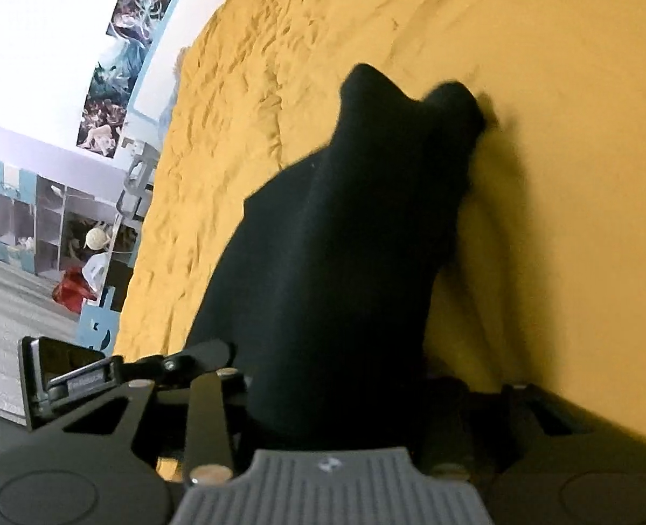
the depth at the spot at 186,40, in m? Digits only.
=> 1.84
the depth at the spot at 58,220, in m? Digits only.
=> 2.76
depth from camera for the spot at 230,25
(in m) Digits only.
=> 1.30
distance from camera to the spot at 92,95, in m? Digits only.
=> 2.09
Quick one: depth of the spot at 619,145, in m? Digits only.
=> 0.10
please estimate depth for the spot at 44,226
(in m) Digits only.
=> 2.78
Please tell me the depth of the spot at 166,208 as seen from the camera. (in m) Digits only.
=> 1.40
